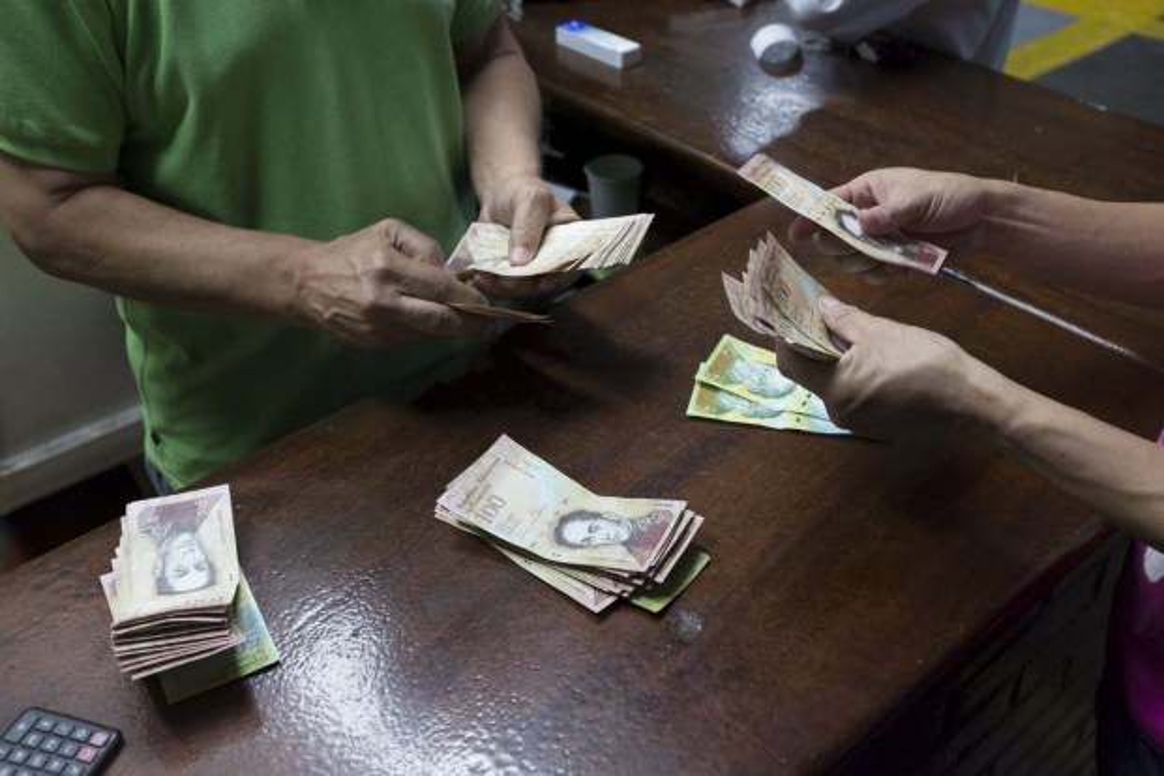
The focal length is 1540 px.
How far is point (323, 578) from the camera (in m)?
0.977
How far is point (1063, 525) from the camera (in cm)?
99.9
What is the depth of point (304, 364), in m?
1.152
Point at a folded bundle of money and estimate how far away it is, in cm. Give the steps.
Location: (574, 531)
Opposite edges: (448, 484), (696, 574)
Size in the image = √((696 − 448)² + (574 − 484)²) = 264 px
True size ≈ 17.0 cm
Distance from the camera = focal length × true size ÷ size in the image = 1540 × 17.0 ÷ 264 = 99.2 cm
